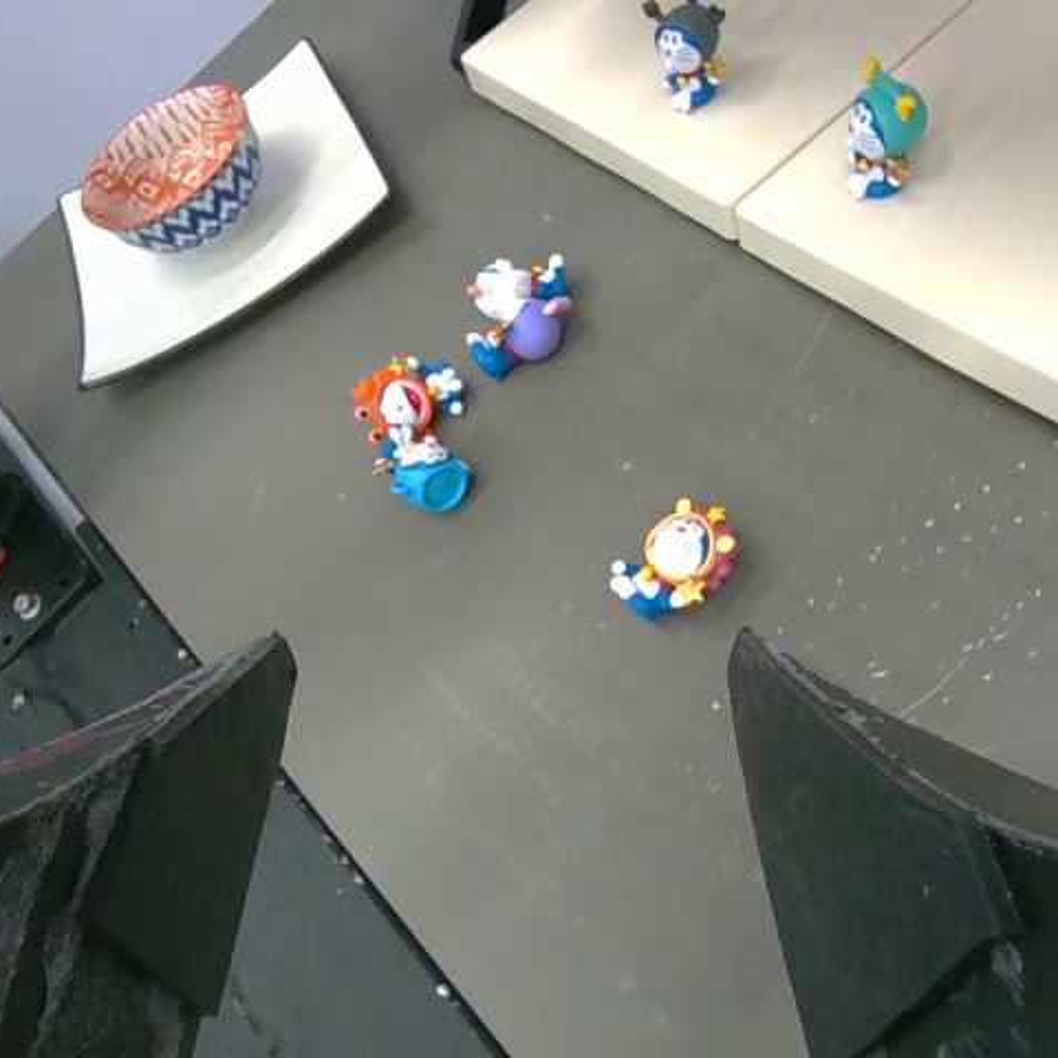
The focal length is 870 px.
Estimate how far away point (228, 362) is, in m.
0.499
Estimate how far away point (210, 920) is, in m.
0.111
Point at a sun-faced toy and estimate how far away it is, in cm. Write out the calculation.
Location: (691, 549)
Edges: (633, 606), (726, 519)
Size in pixels = sqrt((726 - 633)**2 + (606 - 519)**2) = 127 px
True size ~ 4.8 cm
Distance from the camera = focal length * true size / size in pixels = 870 * 4.8 / 127 = 32.9 cm
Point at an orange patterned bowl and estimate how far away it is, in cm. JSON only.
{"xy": [162, 153], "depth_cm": 55.1}
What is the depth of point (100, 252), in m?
0.573
